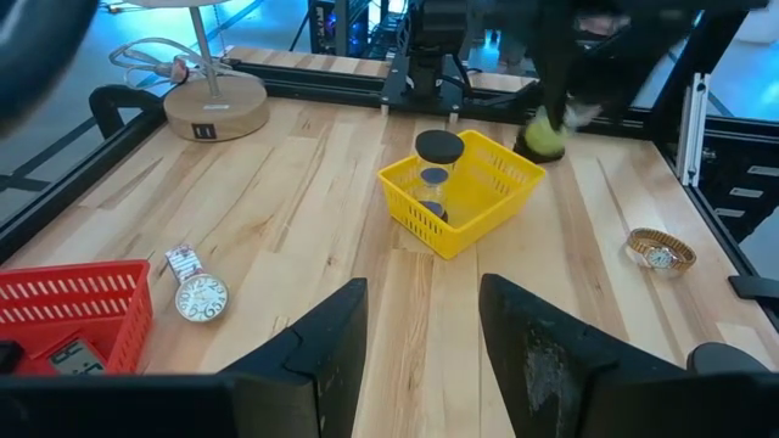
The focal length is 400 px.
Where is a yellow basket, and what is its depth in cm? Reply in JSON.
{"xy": [496, 178], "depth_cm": 46.9}
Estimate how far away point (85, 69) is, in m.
2.56
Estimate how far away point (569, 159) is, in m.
0.55
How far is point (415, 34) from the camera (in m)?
0.54
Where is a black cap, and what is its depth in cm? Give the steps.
Position in the image: (440, 145)
Endpoints: (415, 147), (463, 147)
Span in the image = 463 - 415 = 48 px
True span ≈ 4.5 cm
Distance = focal length * true span / span in the image = 400 * 4.5 / 48 = 37.5 cm
